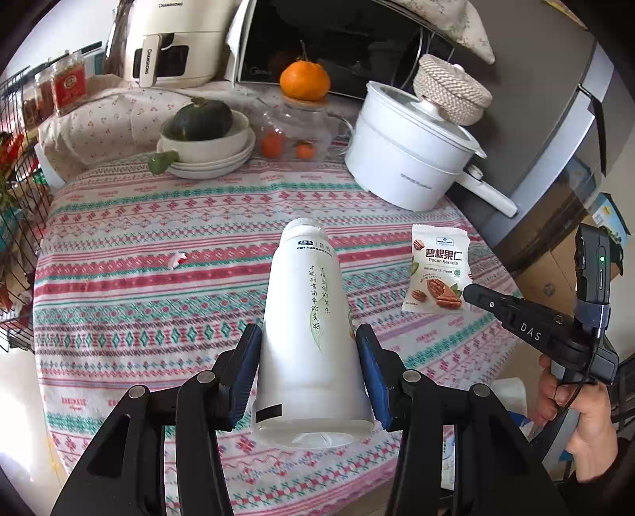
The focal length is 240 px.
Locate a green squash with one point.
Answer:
[202, 120]

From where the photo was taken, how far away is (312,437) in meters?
0.082

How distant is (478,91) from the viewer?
25.6 cm

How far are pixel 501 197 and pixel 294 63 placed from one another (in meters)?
0.484

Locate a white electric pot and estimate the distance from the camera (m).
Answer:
(413, 159), 0.314 m

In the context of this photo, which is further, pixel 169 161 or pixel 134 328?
pixel 169 161

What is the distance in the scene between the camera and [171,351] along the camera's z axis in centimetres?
19.2

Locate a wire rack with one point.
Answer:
[16,191]

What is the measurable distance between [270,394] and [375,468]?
0.185m

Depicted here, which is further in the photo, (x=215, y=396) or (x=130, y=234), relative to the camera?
(x=130, y=234)

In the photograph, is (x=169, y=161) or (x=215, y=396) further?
(x=169, y=161)

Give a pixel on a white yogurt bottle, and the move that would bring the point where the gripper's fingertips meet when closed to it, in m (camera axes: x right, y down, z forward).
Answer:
[310,337], offset (0.000, -0.005, -0.031)

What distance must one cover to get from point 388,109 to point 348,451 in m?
0.422

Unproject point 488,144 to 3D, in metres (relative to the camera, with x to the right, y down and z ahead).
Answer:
(0.458, -0.319, 0.445)

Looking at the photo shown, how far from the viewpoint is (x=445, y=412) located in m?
0.062

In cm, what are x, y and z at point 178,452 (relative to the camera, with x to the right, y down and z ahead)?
(-3.4, 4.8, 4.3)

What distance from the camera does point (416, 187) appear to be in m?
0.350

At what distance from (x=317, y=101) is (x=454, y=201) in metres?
0.484

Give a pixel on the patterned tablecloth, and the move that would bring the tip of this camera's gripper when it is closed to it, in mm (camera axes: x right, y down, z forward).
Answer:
[159, 302], offset (-155, 1, 84)

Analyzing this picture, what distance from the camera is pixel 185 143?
26.4cm

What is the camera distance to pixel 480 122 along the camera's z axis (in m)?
0.445

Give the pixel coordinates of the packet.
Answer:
(437,274)

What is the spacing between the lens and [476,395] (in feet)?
0.203
